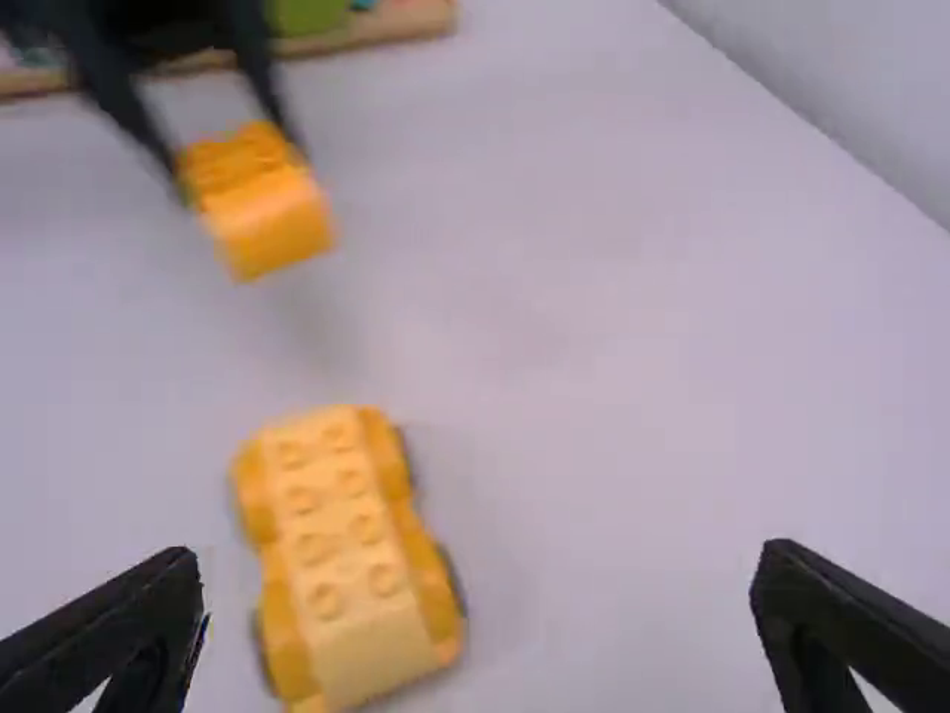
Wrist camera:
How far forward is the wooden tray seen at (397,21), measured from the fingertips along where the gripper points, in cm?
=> 42.5
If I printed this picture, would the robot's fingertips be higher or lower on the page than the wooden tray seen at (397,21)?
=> lower
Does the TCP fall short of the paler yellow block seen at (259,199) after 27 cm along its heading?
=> no
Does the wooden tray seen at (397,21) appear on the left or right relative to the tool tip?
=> left
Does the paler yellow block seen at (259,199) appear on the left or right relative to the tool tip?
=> left
